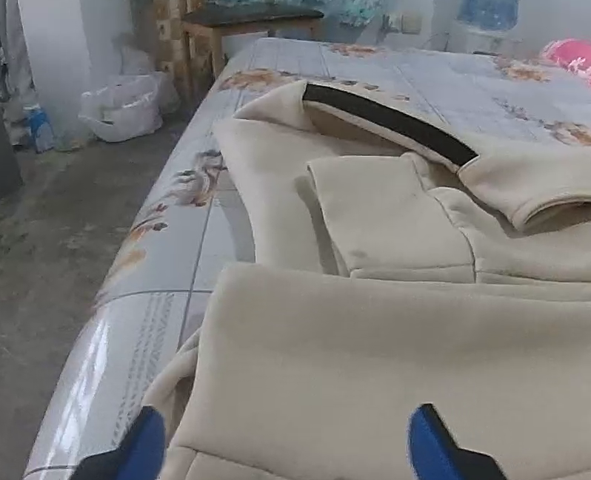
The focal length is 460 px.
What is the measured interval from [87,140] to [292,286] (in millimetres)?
1636

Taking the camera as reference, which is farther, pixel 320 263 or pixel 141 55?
pixel 141 55

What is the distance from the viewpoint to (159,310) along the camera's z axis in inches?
8.41

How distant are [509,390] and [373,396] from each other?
0.205 ft

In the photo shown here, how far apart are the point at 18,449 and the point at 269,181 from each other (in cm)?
70.4

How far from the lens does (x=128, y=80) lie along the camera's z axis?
1.584 m

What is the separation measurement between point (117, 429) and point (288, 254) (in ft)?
0.367

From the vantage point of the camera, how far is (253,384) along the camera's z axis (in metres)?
0.162

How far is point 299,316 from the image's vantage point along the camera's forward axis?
0.182 metres

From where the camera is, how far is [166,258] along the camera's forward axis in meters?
0.248

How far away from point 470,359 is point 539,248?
0.103 metres

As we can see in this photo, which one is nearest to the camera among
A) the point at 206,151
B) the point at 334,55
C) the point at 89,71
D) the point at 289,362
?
the point at 289,362

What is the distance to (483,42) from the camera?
1.788 meters

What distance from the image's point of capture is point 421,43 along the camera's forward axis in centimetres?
201.7

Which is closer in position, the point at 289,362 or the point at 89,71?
the point at 289,362

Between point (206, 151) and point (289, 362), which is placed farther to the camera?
point (206, 151)

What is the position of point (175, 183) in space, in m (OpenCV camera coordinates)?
(-0.085, -0.042, 0.319)

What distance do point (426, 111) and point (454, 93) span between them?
0.099 m

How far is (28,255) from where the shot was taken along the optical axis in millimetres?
1046

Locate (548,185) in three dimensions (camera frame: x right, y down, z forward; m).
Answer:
(0.163, -0.040, 0.262)

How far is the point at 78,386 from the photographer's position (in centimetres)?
18.1

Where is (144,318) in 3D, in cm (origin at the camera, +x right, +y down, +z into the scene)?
(-7.3, 3.7, 21.0)

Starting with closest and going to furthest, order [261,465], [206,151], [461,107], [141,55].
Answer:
1. [261,465]
2. [206,151]
3. [461,107]
4. [141,55]
